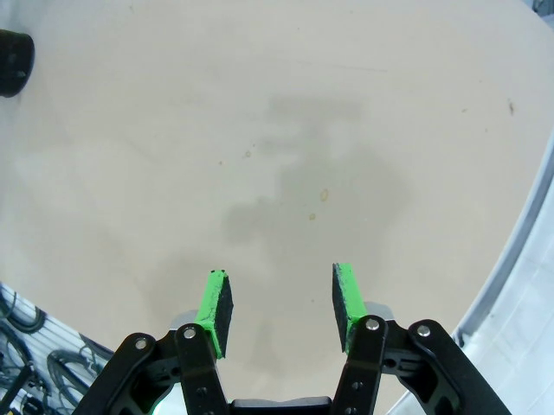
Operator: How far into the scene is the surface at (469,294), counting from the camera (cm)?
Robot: 31.6
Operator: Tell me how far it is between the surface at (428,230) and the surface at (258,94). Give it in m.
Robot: 0.213
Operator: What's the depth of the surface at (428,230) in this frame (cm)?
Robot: 29.5
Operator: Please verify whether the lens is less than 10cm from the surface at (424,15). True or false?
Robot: false
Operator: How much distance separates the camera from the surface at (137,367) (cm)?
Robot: 9.3
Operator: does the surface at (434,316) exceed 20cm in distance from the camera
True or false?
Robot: true
